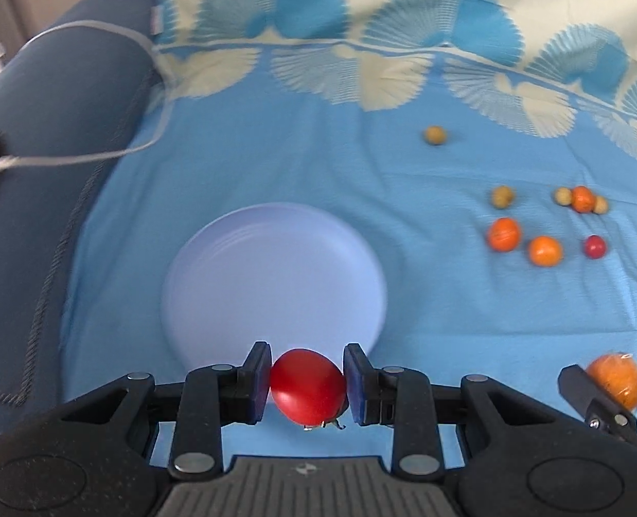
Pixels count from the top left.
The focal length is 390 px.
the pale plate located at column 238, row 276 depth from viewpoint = 0.36 meters.
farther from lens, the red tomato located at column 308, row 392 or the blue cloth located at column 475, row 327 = The blue cloth.
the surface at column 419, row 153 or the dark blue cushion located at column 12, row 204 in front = The dark blue cushion located at column 12, row 204.
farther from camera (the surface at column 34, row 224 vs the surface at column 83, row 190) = The surface at column 83, row 190.
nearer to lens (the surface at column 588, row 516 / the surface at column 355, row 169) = The surface at column 588, row 516.
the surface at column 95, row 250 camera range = 0.37 meters.
